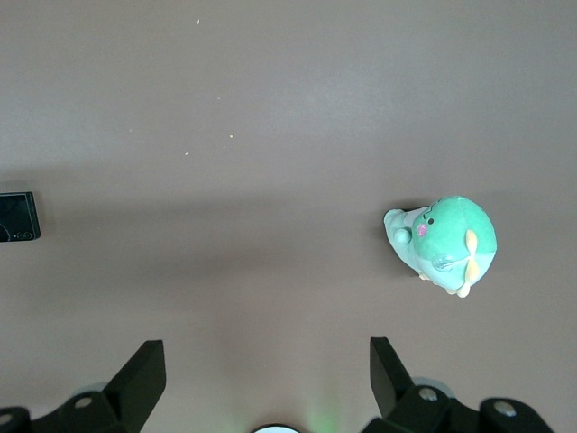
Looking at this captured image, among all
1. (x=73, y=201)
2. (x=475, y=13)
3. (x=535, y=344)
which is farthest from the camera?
(x=535, y=344)

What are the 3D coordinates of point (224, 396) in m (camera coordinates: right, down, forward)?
(-0.129, 0.350, 0.680)

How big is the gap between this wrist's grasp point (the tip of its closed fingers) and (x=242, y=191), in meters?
0.451

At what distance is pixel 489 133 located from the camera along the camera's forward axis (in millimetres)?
576

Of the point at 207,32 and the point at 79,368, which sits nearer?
the point at 207,32

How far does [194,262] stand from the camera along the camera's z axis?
622 millimetres

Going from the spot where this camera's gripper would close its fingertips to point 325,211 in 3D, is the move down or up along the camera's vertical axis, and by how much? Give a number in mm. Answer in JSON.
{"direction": "up", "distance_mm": 71}

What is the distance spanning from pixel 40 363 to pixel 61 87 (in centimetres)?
51.5

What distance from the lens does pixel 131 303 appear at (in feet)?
2.098

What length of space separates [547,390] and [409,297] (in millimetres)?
345

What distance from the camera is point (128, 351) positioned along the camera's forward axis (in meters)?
0.659

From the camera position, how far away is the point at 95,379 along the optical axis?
0.672 meters

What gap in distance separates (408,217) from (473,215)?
0.113m

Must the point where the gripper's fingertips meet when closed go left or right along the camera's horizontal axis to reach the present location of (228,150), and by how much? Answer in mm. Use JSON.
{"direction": "left", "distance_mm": 93}

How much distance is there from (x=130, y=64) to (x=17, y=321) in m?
0.517

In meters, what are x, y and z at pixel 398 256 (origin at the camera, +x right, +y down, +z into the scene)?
(0.191, 0.069, 0.620)

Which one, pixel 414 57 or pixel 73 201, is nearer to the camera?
pixel 414 57

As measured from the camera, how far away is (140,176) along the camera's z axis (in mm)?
591

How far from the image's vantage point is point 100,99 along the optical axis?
1.856 feet

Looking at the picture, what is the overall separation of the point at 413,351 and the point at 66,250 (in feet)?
2.182

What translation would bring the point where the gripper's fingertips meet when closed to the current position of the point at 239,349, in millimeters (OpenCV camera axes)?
(-86, 189, 495)

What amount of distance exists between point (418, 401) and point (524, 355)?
28.52 inches

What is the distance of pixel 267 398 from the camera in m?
0.681

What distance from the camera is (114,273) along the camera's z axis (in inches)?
24.71

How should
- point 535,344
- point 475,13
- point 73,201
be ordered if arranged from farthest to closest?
point 535,344 > point 73,201 > point 475,13

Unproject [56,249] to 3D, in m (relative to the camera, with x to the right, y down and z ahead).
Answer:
(-0.419, 0.056, 0.619)

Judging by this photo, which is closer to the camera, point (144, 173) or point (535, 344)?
point (144, 173)
